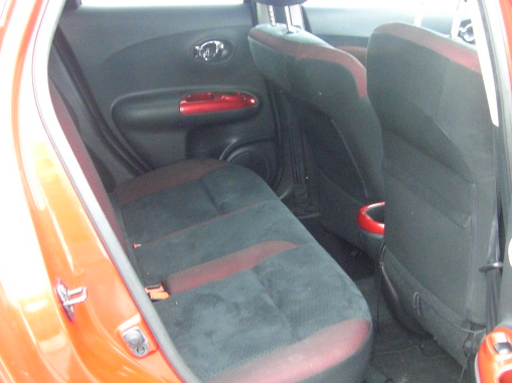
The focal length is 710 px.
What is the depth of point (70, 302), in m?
0.972
